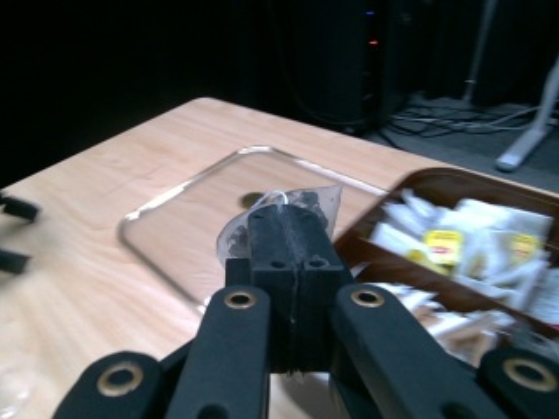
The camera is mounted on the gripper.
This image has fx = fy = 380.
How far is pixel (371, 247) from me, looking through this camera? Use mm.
~315 millimeters
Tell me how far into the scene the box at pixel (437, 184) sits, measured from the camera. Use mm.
~376 millimeters
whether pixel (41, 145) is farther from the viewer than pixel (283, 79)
No
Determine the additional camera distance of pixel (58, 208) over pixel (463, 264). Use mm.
~184 millimeters
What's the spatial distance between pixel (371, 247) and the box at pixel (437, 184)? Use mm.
~113 millimeters
